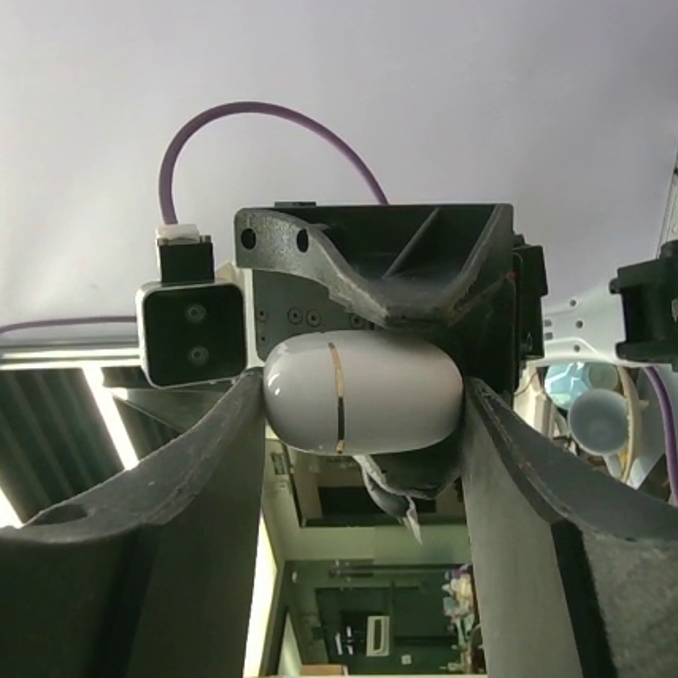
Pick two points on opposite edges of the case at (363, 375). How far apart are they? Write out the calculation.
True span ≈ 2.8 cm
Edges: (363, 331), (363, 454)
Span in pixels = 454 - 331 = 123 px
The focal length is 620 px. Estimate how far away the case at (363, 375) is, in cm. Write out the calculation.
Depth = focal length · true span / span in pixels = 620 · 2.8 / 123 = 14.1 cm
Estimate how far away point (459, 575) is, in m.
4.80
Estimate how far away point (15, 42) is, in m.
0.64
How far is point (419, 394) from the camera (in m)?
0.14
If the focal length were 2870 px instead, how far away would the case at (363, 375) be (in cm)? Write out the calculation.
Depth = focal length · true span / span in pixels = 2870 · 2.8 / 123 = 65.3 cm
